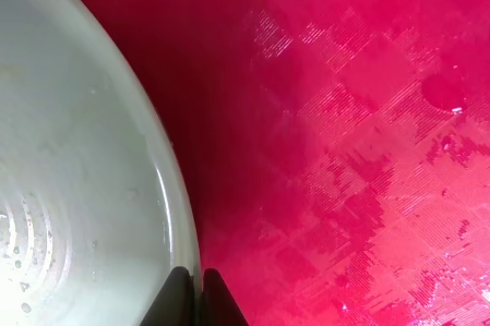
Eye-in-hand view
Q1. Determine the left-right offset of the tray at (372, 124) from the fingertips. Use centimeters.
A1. 4.4 cm to the right, more or less.

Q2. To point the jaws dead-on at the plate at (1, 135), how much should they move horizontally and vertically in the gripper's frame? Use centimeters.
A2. Go 6.0 cm to the left and 3.1 cm up.

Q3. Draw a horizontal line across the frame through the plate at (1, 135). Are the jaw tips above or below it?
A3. In the frame, the jaw tips are below the plate at (1, 135).

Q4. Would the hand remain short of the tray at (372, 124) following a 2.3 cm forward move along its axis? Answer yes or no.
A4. No

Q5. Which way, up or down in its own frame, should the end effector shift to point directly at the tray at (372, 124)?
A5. To aim directly at the tray at (372, 124), the end effector must shift, in its own frame, up.

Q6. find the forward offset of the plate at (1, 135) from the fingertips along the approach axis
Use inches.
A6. Still 1.2 in.

